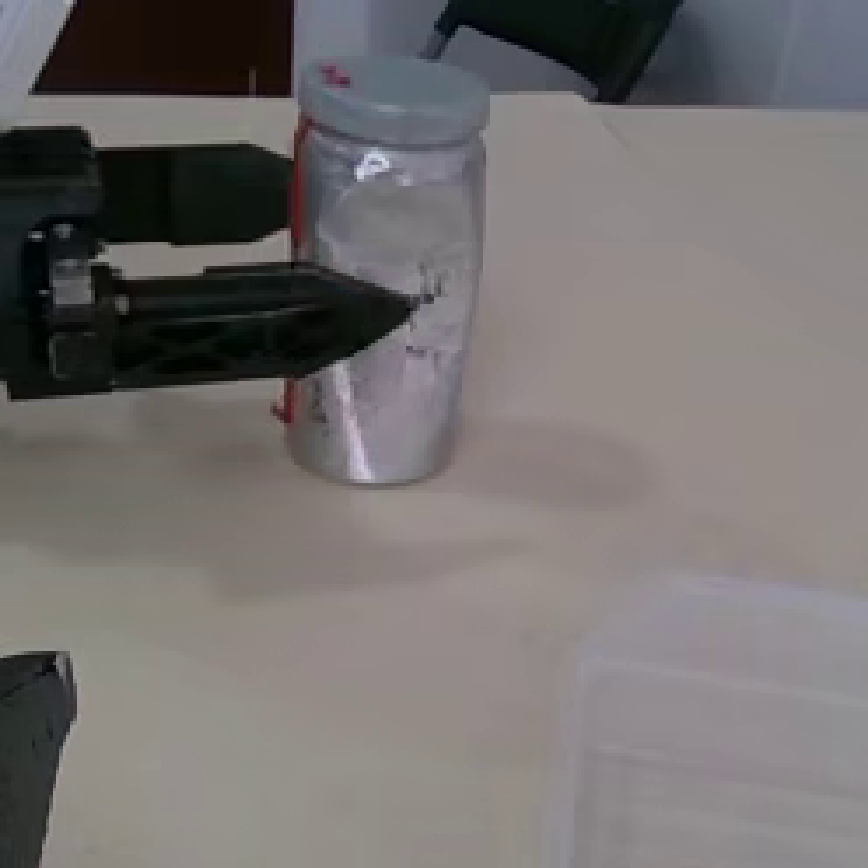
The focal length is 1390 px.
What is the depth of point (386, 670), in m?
0.32
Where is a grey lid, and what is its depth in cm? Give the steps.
Location: (379, 99)
Edge pixels: (299, 101), (488, 101)
Apparent span = 488 - 299 = 189 px
Physical span ≈ 4.8 cm
Depth = focal length · physical span / apparent span = 1390 · 4.8 / 189 = 35.3 cm
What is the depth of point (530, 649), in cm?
33.2
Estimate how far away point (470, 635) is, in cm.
33.5
